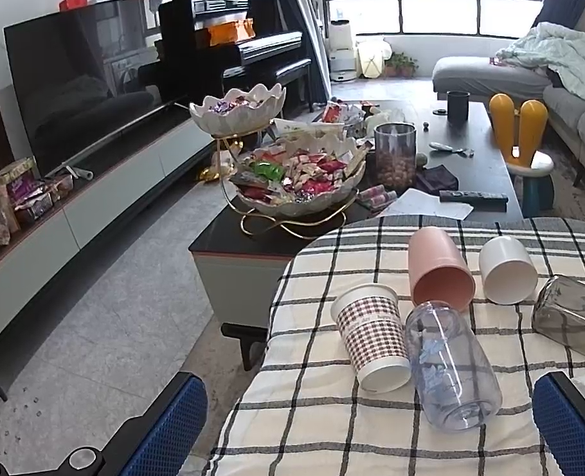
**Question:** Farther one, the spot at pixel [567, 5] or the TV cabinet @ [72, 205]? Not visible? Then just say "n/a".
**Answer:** The spot at pixel [567, 5].

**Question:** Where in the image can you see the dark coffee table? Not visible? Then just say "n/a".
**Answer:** [477, 147]

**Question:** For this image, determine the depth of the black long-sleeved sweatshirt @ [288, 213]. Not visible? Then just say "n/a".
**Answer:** n/a

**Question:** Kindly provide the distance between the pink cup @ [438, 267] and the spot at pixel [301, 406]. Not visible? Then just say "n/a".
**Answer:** Approx. 0.20 meters.

